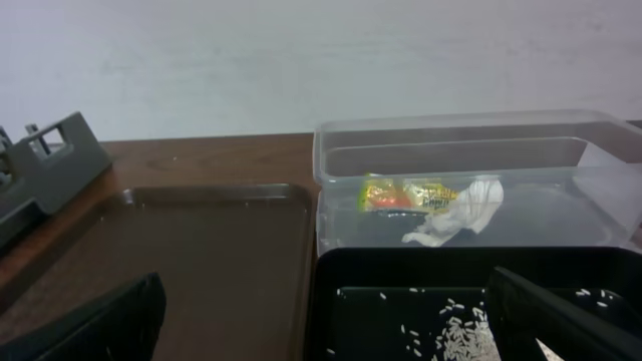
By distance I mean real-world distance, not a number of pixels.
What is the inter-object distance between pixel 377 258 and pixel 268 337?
0.113 m

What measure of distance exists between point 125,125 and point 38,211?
0.259 metres

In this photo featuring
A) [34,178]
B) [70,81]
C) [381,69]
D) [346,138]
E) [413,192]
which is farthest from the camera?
[70,81]

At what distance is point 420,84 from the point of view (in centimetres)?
56.3

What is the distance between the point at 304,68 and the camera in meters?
0.561

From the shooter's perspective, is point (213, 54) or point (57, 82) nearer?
point (213, 54)

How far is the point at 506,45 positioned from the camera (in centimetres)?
52.3

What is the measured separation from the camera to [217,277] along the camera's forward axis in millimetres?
324

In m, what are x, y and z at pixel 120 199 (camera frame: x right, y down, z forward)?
(-0.272, 0.028, 0.447)

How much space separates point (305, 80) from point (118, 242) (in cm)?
37.8

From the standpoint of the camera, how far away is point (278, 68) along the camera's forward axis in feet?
1.849

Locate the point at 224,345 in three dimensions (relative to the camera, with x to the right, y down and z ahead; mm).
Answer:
(-75, 134, 261)

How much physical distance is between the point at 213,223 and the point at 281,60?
30.8cm

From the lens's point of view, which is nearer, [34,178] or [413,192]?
[413,192]

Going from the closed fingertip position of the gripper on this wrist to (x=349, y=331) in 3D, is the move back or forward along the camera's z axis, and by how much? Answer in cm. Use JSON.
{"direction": "forward", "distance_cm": 16.8}

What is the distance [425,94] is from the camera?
572 mm

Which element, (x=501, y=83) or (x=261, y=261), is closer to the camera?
(x=261, y=261)

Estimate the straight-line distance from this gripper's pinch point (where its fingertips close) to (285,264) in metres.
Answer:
0.244

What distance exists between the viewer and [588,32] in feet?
1.661

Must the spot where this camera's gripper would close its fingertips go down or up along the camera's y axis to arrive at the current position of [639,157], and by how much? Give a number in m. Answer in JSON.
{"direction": "up", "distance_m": 0.055}

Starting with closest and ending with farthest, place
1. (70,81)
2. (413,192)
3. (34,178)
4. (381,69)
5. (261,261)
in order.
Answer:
(413,192)
(261,261)
(34,178)
(381,69)
(70,81)

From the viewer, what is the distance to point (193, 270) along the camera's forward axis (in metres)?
0.334

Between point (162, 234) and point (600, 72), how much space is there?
2.342 ft

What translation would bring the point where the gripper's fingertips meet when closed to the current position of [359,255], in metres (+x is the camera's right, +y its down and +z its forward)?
(0.037, 0.033, 0.194)

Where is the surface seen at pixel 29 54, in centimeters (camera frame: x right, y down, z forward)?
(-51.2, -22.1, 57.4)

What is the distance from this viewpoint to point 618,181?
0.934ft

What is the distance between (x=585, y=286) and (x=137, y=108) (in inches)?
27.70
